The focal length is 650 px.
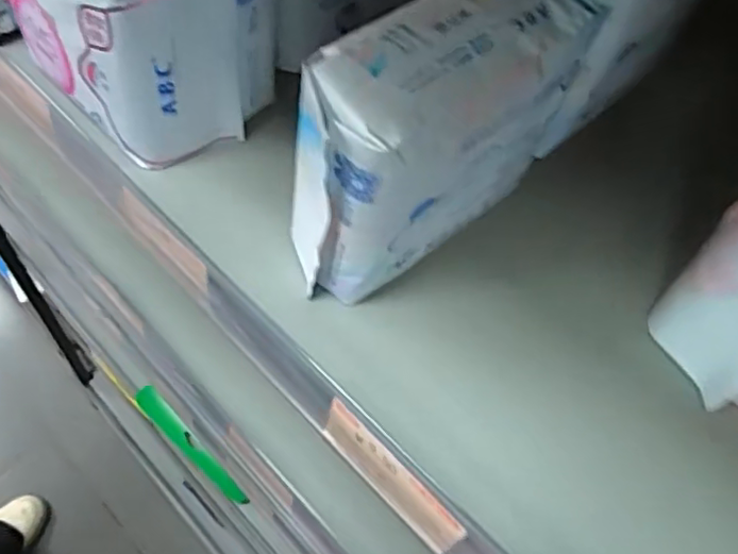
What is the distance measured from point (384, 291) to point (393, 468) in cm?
6.8

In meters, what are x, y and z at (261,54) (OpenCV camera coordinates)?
(-0.047, -0.094, 0.271)

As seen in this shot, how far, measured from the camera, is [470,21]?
0.21 metres

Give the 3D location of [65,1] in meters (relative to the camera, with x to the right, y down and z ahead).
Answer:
(-0.109, -0.099, 0.218)

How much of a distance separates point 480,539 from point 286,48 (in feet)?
0.71

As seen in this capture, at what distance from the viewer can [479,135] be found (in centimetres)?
20.3

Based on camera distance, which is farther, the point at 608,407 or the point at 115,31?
the point at 608,407

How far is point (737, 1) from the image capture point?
0.33 metres

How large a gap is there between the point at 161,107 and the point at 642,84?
0.707 feet

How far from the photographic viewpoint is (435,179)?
0.20 metres

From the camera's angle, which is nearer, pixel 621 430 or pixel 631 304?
pixel 621 430

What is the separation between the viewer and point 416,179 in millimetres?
192

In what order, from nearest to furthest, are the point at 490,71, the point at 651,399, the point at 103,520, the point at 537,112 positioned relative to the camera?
the point at 490,71, the point at 537,112, the point at 651,399, the point at 103,520

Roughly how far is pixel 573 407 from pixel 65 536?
1230mm

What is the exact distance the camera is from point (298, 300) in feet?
0.80

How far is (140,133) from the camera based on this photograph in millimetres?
255

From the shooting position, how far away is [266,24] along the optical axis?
264 mm

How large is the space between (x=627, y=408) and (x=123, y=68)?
21.7 cm

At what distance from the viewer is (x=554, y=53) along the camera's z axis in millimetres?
210

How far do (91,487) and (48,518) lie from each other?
15.0cm

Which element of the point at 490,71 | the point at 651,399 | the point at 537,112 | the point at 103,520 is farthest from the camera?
the point at 103,520

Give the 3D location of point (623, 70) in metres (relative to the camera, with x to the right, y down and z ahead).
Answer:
(0.096, -0.081, 0.278)
